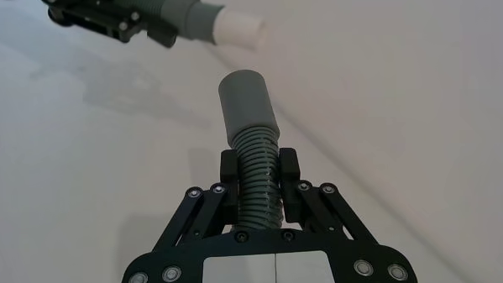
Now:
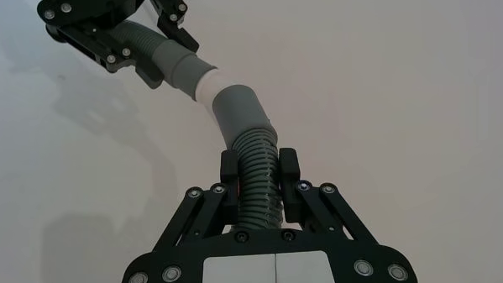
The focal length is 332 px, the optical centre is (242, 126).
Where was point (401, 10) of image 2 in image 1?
out of view
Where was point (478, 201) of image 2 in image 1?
out of view
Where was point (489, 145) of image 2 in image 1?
out of view
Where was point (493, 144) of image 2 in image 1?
out of view
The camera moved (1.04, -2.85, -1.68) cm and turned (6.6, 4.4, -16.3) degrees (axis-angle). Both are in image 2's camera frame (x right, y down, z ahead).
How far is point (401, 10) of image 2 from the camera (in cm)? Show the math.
Same point in image 1: out of view, so can't triangulate
Estimated depth ≈ 37.6 cm
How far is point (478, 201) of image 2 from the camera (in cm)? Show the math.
Same point in image 1: out of view, so can't triangulate
Estimated depth ≈ 31.9 cm
